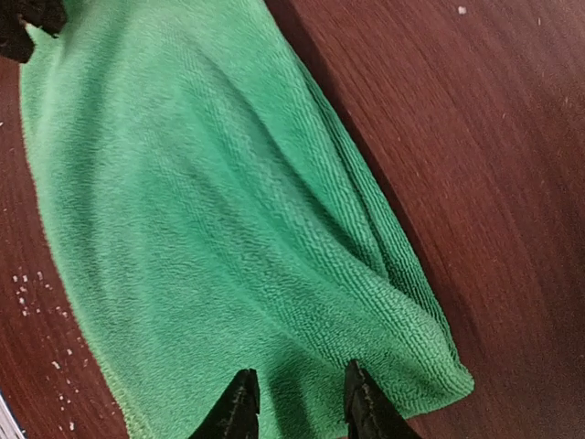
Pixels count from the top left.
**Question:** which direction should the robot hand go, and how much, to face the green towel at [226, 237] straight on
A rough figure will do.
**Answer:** Move the gripper 0.03 m to the left and 0.03 m up.

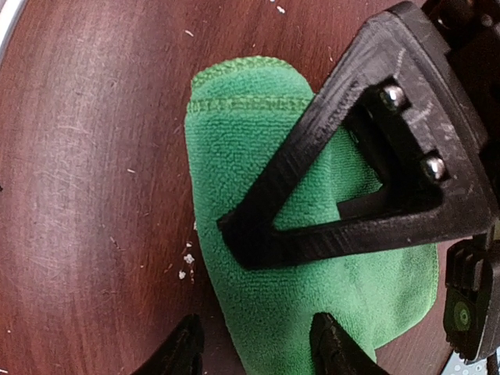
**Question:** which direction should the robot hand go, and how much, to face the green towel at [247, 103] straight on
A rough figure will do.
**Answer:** Move the gripper 0.00 m to the left and 0.08 m up.

